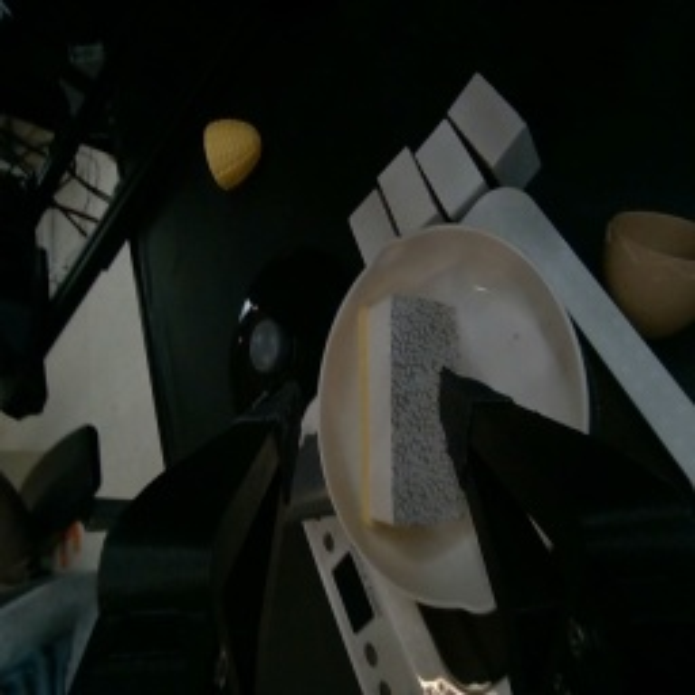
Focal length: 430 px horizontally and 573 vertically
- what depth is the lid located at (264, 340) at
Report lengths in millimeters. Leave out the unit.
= 290
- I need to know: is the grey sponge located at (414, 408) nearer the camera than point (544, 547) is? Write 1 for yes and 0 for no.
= 0
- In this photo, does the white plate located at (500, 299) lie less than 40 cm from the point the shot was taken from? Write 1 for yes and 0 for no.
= 1
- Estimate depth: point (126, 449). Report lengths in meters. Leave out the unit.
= 1.680
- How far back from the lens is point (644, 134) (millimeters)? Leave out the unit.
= 196
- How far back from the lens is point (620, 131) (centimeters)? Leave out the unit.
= 20.2
